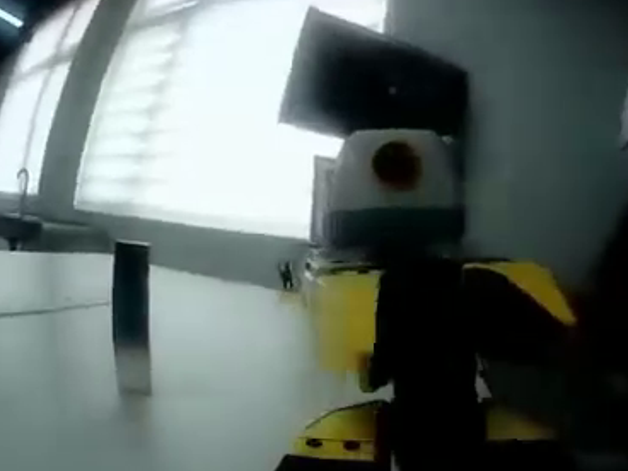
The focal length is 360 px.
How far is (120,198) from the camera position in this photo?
68.76 inches

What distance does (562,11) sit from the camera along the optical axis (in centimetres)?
101.9

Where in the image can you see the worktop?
(9, 415)

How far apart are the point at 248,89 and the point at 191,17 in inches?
29.78

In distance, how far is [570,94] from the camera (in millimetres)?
995

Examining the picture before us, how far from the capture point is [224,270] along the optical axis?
149.5 cm

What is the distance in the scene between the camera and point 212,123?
1573mm

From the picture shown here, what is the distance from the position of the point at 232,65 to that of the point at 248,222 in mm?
765

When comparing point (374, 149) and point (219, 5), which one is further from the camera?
point (219, 5)

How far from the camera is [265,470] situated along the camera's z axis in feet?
0.637

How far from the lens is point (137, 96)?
178.7 cm

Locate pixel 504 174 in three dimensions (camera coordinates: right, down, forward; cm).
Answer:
(62.4, -21.1, 107.4)

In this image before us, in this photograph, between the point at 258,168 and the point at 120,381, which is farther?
the point at 258,168

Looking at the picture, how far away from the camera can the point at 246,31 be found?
1577 mm

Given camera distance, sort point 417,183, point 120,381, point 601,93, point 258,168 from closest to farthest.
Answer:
point 417,183, point 120,381, point 601,93, point 258,168

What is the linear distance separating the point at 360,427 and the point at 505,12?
1571 millimetres

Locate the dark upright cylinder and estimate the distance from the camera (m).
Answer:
[130, 316], 0.257 m

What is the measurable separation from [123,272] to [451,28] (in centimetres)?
142.0

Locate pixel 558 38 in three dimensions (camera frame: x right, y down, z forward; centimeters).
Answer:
(89.3, -80.5, 102.0)
